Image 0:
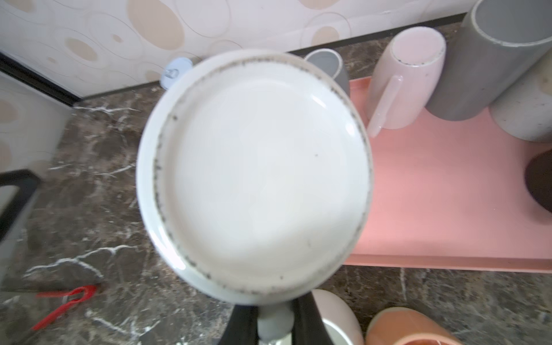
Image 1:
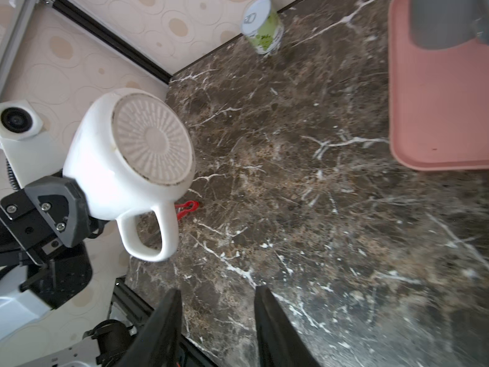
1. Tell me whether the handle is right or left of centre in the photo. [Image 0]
right
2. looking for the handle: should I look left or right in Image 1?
left
